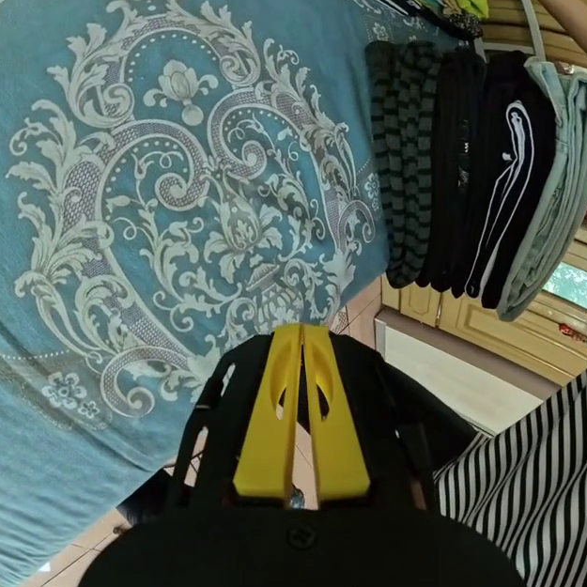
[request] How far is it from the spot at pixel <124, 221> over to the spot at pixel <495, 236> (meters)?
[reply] It's about 0.954 meters.
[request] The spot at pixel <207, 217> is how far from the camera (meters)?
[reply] Roughly 0.355 meters.
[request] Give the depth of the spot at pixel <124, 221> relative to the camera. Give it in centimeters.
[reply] About 28.4 centimeters from the camera.
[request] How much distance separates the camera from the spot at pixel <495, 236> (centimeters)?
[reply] I'd say 70.1 centimeters.
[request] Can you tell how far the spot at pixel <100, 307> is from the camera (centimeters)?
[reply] It's roughly 28.7 centimeters from the lens.
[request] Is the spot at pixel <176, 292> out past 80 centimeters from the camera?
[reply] Nope
